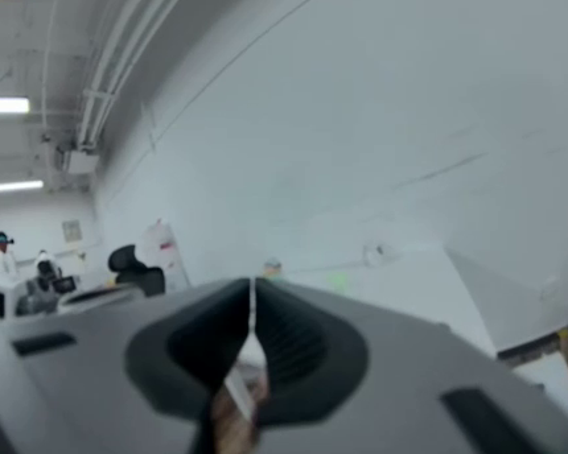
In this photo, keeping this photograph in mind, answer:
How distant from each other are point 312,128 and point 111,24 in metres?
2.070

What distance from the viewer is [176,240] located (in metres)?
1.546

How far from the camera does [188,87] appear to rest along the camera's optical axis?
39.30 inches

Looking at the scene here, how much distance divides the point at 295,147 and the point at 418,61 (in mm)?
584

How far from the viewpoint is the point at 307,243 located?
96.3 cm

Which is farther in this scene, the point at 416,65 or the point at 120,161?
the point at 120,161

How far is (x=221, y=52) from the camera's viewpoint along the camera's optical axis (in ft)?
2.644

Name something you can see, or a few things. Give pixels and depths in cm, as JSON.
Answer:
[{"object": "counter", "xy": [341, 279], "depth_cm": 90.8}]

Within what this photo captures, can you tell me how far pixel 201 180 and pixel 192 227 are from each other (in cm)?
39.3

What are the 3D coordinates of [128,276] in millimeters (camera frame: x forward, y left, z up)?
(970, 878, -332)

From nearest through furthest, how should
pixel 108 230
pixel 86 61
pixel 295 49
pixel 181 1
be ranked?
pixel 295 49 < pixel 181 1 < pixel 86 61 < pixel 108 230

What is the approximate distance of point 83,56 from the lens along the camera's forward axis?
35.29 inches

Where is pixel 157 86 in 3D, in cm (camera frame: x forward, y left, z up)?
(114.7, 100.5, 110.9)

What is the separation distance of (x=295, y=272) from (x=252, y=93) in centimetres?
92.8

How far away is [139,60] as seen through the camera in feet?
3.911

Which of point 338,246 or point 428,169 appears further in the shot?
point 338,246

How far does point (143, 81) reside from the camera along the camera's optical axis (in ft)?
4.043

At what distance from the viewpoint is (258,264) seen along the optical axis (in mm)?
1154
